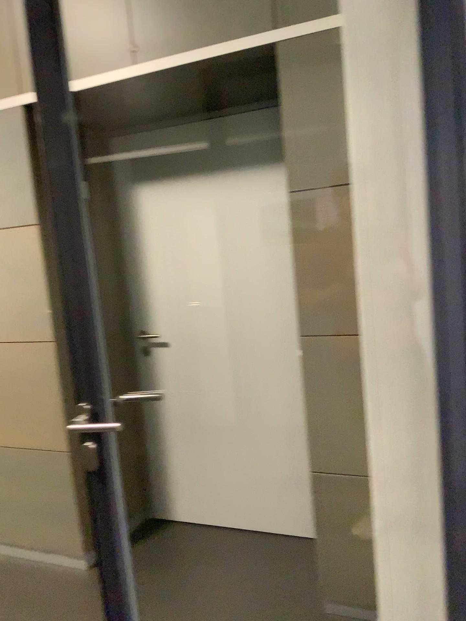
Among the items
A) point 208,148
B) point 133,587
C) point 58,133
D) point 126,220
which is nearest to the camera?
point 58,133

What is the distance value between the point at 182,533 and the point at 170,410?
2.03ft

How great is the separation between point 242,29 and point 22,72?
100cm

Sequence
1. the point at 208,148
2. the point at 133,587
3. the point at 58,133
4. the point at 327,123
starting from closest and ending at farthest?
the point at 58,133 < the point at 327,123 < the point at 133,587 < the point at 208,148

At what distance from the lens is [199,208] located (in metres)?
2.44

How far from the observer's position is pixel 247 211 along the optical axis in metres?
2.35

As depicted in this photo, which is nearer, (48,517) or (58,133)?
(58,133)

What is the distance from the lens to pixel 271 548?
2406 mm

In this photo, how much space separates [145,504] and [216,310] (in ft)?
3.77

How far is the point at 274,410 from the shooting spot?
245 centimetres

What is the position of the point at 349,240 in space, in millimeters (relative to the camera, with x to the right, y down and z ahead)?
(383, -227, 1715)

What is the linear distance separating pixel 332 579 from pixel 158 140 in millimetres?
2025

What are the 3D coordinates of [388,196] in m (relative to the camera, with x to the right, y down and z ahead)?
(0.33, -0.24, 1.11)

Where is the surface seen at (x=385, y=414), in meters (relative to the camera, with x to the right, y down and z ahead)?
(0.35, 0.24, 1.18)

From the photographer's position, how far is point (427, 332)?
105 cm

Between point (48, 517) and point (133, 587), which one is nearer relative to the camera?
point (133, 587)

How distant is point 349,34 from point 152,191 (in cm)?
155

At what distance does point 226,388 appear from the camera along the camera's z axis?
2523mm

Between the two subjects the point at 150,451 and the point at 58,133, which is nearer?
the point at 58,133

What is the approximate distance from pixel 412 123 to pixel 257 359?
153 centimetres

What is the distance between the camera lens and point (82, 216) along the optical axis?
236cm

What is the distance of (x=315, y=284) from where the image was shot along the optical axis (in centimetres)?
182

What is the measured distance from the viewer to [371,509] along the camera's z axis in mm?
1765
